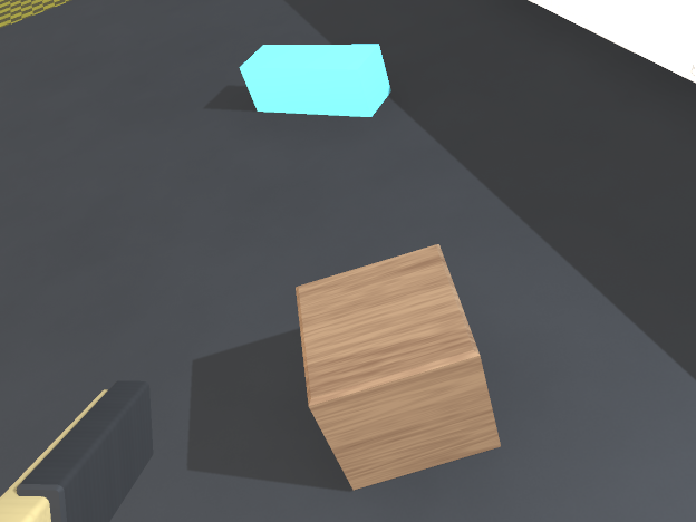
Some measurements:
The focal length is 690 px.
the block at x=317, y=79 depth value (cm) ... 39.3
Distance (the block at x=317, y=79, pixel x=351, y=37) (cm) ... 10.1
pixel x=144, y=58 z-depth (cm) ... 54.7
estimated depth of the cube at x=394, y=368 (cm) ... 19.4
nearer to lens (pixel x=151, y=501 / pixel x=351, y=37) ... pixel x=151, y=501
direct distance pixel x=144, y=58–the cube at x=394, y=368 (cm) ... 43.4
